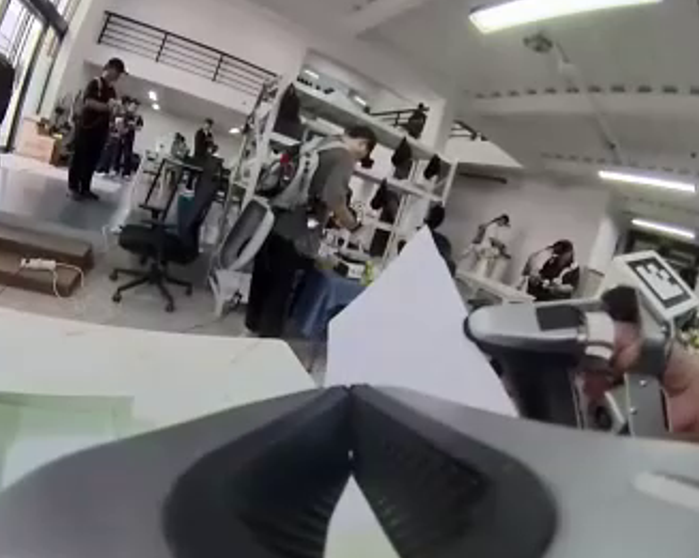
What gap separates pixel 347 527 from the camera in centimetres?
34.7

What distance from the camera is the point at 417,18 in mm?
2242

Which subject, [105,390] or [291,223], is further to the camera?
[291,223]

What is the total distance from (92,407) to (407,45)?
366.9 cm

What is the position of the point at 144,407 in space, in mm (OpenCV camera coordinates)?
(-302, 200, 423)

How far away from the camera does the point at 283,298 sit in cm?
192.0

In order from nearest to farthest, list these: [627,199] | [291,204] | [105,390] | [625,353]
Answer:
[625,353]
[105,390]
[291,204]
[627,199]

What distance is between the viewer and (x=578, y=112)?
2544mm

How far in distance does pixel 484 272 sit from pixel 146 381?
351.7 cm

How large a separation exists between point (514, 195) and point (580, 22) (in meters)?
4.326

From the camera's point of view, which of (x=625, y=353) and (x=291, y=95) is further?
(x=291, y=95)

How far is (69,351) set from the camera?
0.446 m

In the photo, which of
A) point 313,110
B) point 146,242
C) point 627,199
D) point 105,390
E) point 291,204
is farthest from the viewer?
point 627,199

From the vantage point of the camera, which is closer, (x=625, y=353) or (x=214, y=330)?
(x=625, y=353)

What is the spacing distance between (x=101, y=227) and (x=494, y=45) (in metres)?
4.026

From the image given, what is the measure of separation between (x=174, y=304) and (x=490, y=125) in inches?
169.98

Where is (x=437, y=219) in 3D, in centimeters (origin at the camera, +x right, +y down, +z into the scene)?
(90.5, -60.4, 320.6)

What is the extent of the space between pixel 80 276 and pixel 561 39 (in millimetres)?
4116

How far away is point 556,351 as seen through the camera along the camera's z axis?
202 millimetres

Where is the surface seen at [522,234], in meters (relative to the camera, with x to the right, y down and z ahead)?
(3.207, -0.767, 5.531)

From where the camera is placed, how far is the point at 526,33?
1.962m

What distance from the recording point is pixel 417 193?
124.73 inches

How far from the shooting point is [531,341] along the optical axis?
204 millimetres
